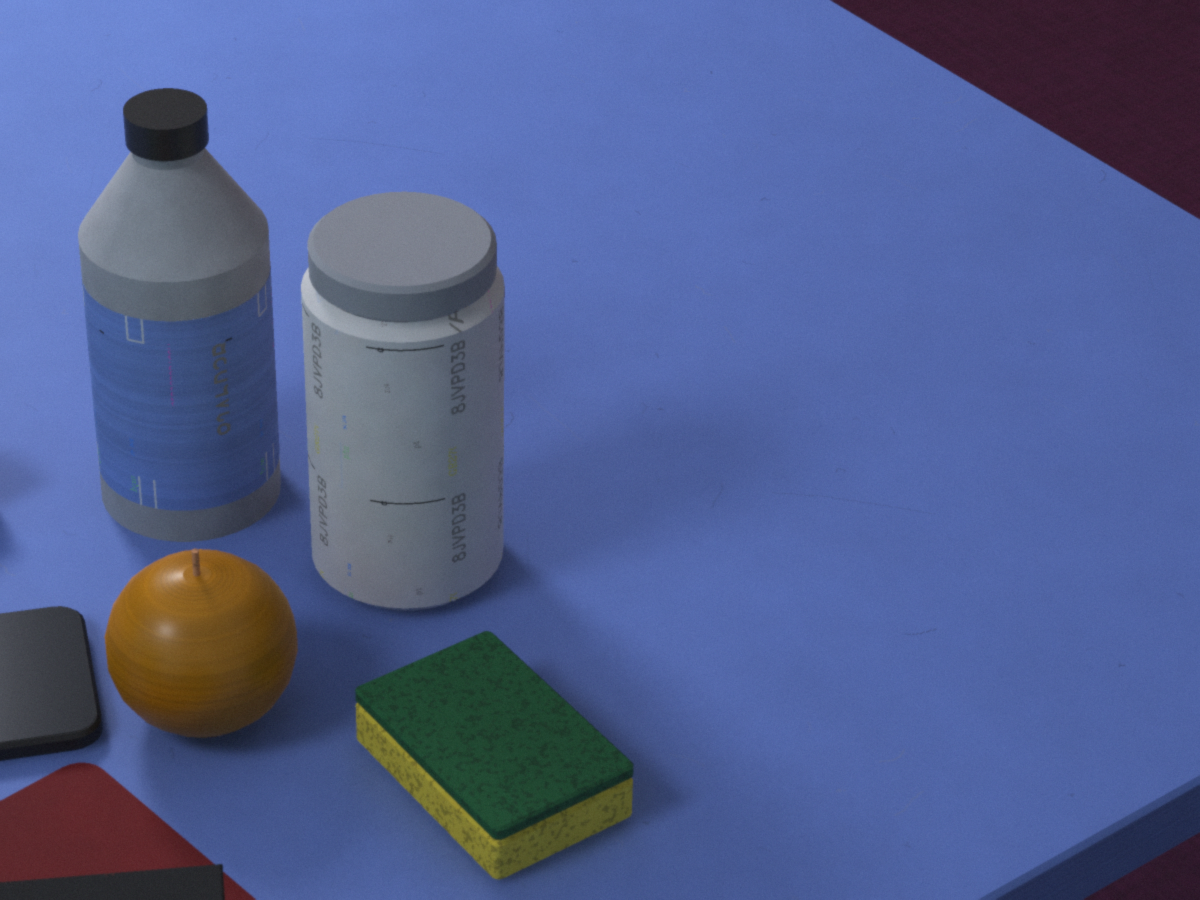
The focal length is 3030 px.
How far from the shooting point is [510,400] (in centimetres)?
123.6

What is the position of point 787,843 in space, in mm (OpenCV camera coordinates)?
(64, 134, 1028)

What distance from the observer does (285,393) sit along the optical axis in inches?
48.68

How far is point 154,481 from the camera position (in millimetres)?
1139

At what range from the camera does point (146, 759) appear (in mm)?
1055

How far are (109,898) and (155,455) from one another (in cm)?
27.4

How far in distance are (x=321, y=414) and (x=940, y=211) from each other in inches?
15.38

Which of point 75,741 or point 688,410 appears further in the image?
point 688,410

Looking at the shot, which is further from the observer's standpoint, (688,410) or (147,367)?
(688,410)

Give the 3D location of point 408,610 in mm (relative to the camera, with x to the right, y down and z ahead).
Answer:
(-71, 60, 1124)

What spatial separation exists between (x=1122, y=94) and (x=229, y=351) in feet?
6.335

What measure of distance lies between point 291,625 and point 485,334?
0.122m

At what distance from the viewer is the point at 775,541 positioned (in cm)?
116.4

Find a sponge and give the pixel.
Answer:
(494,753)

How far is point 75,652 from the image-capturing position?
42.83 inches

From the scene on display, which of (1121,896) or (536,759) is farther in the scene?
(1121,896)

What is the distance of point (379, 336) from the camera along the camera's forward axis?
104.7 cm

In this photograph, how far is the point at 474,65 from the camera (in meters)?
1.463

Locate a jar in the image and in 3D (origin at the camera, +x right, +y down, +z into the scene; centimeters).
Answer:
[404, 399], at (-6.9, -1.8, 106.1)
